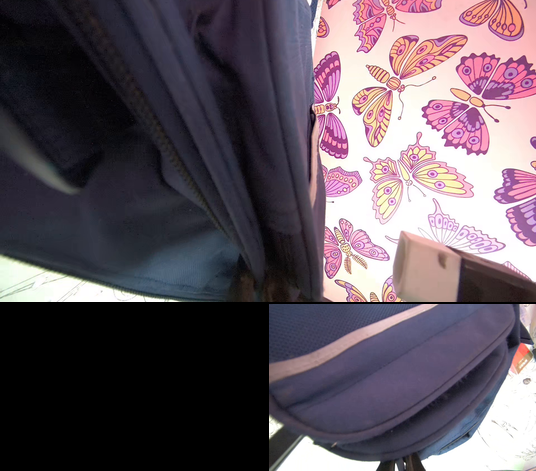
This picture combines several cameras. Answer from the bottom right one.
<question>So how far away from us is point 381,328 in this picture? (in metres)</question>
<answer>0.054 metres.</answer>
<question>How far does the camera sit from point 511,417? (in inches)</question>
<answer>8.7 inches.</answer>
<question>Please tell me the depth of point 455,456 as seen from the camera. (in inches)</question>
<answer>8.0 inches.</answer>
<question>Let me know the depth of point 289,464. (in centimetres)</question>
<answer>16.9 centimetres.</answer>
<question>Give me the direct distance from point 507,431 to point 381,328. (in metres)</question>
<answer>0.336 metres.</answer>
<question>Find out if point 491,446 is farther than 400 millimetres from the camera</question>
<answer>No.</answer>
